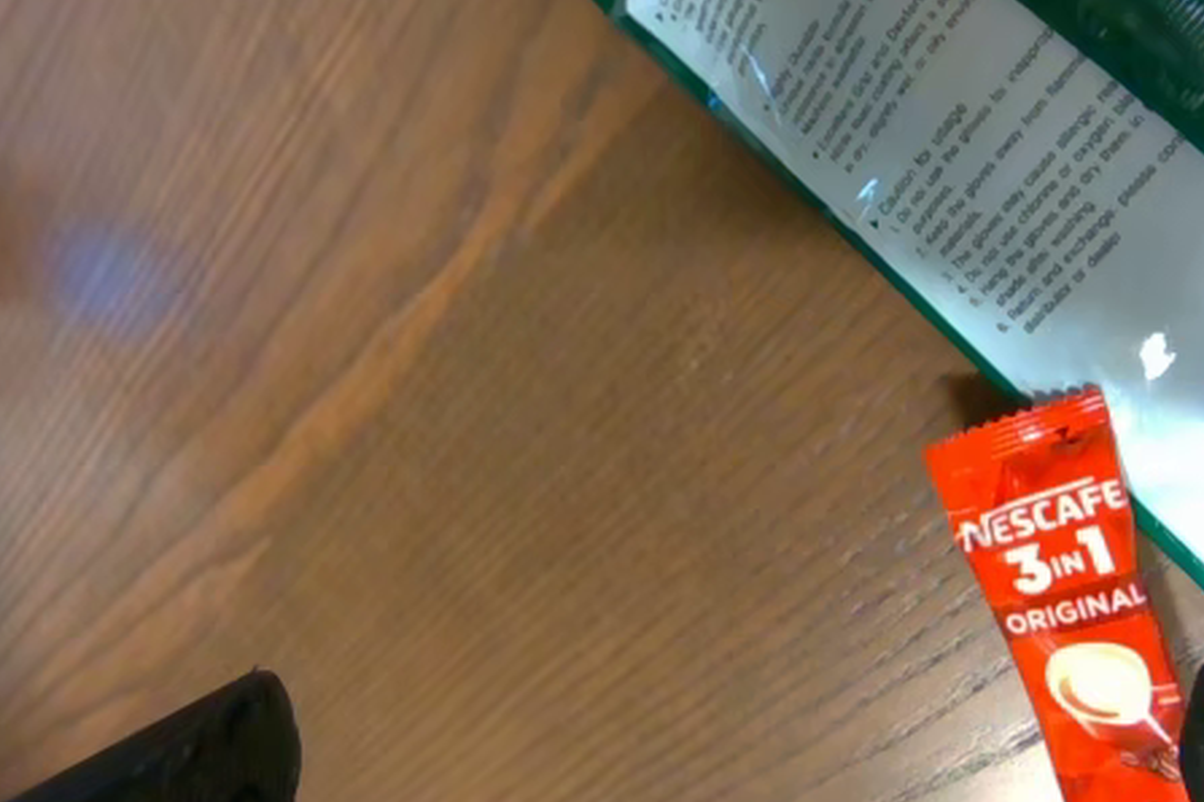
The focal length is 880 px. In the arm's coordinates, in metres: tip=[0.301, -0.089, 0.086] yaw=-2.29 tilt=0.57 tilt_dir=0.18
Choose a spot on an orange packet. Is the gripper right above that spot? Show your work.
Orange packet: pixel (1030, 472)
Going straight down, the gripper lands at: (938, 561)
Gap right in the image ≈ 0.020 m
Gap up in the image ≈ 0.021 m
Image right, in the arm's axes = (cos(yaw), sin(yaw)) = (cos(-2.29), sin(-2.29)) = (-0.659, -0.752)
Image up, in the arm's axes = (-sin(yaw), cos(yaw)) = (0.752, -0.659)
Move = gap right * image right + gap up * image up = 0.020 * (-0.659, -0.752) + 0.021 * (0.752, -0.659) = (0.003, -0.029) m
Target = tip + move = (0.301, -0.089) + (0.003, -0.029) = (0.304, -0.118) m
Length of the move = sqrt(0.003^2 + (-0.029)^2) = 0.029 m
Lined up (within 0.02 m)? 0.029 >= 0.02, so no
